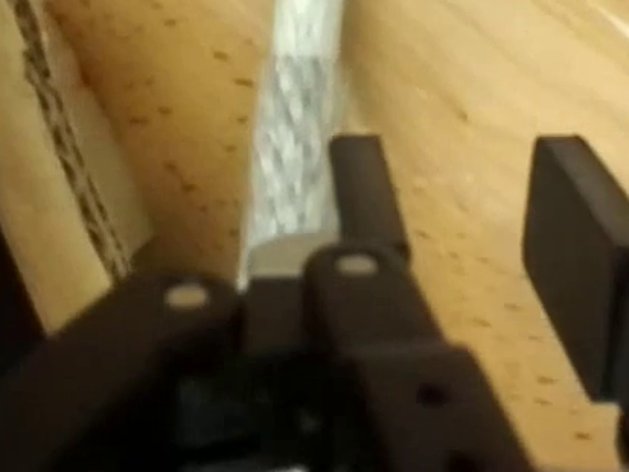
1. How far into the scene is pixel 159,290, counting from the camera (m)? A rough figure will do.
0.12
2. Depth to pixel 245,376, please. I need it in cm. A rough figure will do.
12
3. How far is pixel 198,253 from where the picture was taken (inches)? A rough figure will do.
11
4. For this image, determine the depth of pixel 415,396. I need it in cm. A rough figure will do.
10
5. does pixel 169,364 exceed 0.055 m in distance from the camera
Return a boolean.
True
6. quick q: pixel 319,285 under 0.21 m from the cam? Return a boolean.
True
